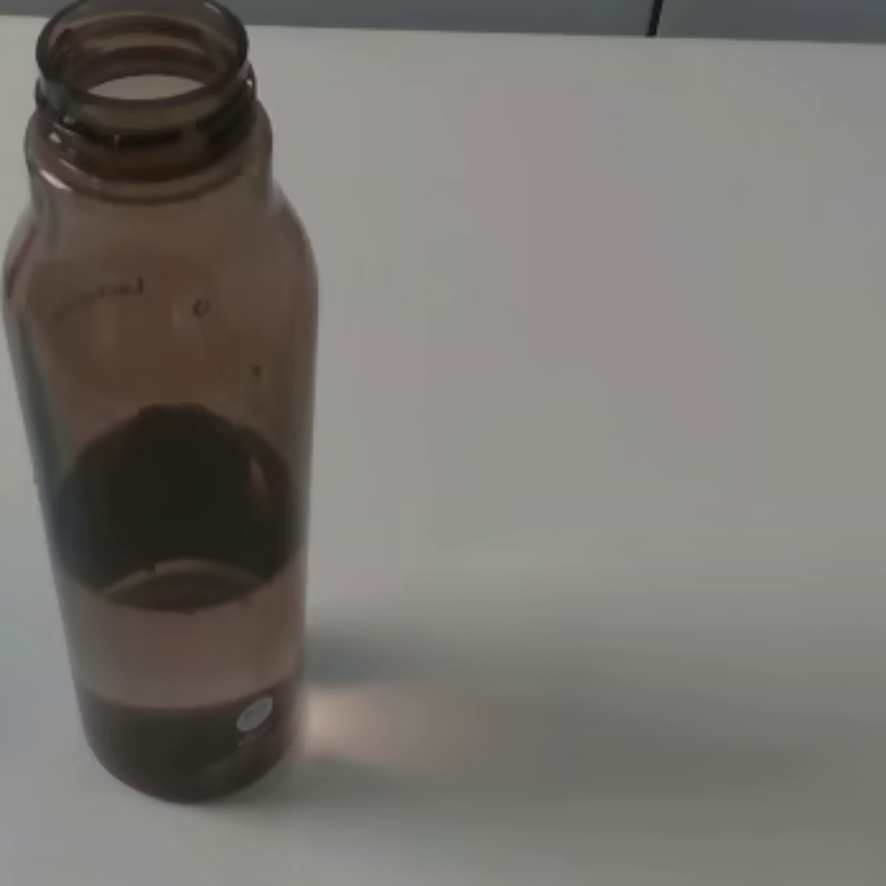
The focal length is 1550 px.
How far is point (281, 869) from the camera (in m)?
0.40
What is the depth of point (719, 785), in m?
0.42
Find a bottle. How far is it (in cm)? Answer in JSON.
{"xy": [166, 436], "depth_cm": 30.8}
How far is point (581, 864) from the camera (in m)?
0.40
